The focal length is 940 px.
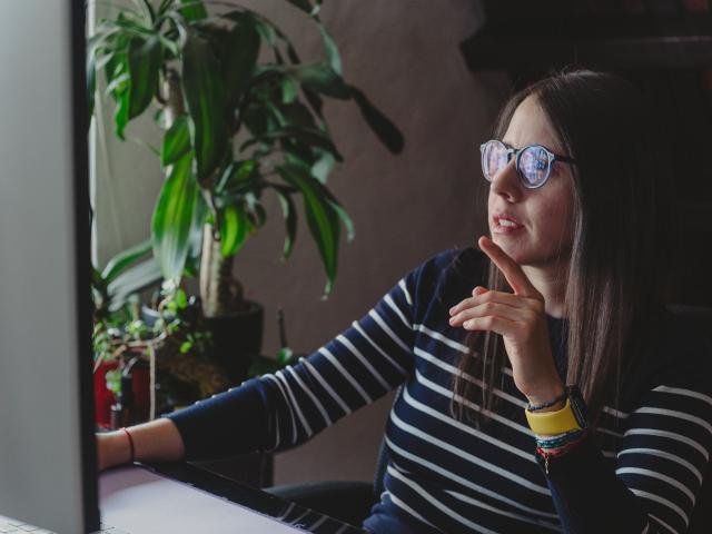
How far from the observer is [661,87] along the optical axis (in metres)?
2.08

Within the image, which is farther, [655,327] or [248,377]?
[248,377]

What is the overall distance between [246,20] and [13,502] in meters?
1.44

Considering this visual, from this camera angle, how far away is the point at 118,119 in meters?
1.96

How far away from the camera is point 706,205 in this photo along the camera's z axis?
202 centimetres

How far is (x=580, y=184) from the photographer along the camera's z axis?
1.24 metres

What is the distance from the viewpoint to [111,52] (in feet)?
6.34

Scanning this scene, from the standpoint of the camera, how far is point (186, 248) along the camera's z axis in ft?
6.31

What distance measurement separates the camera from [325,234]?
2.07m

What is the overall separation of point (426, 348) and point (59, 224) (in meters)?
0.87

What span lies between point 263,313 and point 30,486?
5.05 feet

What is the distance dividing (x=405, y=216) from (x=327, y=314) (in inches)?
14.3

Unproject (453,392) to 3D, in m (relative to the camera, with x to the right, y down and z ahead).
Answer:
(0.14, 0.18, 1.34)

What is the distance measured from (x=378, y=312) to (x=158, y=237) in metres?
0.67

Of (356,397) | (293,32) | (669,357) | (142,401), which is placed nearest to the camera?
(669,357)

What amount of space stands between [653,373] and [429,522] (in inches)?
14.9

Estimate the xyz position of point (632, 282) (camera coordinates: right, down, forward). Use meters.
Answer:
(0.38, 0.02, 1.28)

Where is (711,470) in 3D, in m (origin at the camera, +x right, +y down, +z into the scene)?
(0.48, 0.27, 1.27)

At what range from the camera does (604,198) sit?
4.09 ft

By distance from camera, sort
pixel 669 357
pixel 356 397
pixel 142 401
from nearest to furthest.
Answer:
pixel 669 357 → pixel 356 397 → pixel 142 401

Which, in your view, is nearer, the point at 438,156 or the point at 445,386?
the point at 445,386

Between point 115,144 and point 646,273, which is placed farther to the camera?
point 115,144

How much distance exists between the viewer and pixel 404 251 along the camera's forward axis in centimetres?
272
